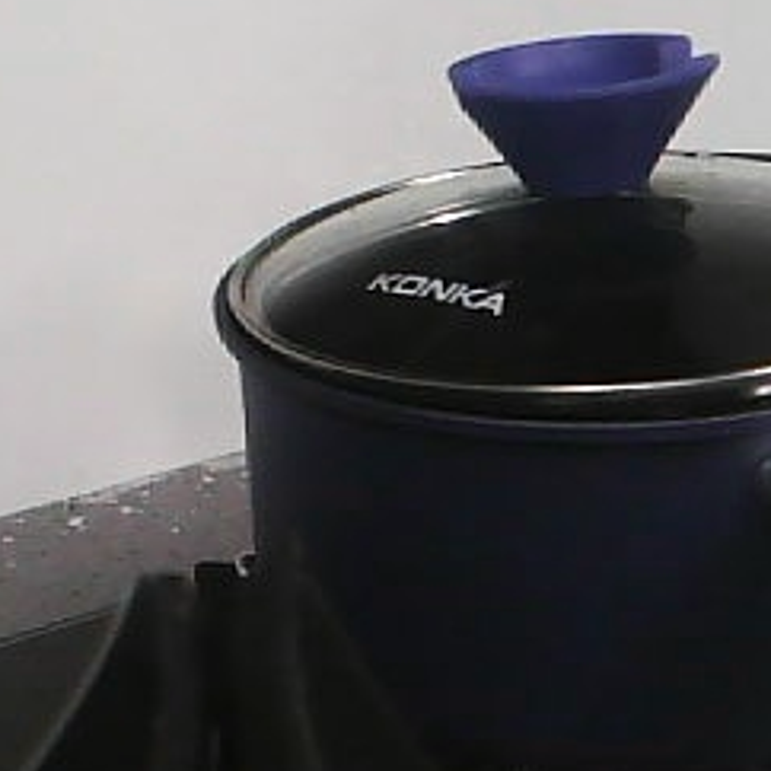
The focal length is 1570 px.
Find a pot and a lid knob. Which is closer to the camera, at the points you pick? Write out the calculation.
Pot: at (590, 399), depth: about 28.9 cm
Lid knob: at (578, 113), depth: about 32.9 cm
Depths: 28.9 < 32.9
Closer to the camera: pot
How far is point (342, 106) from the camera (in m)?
0.626
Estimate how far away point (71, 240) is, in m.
0.593
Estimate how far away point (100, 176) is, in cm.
59.1
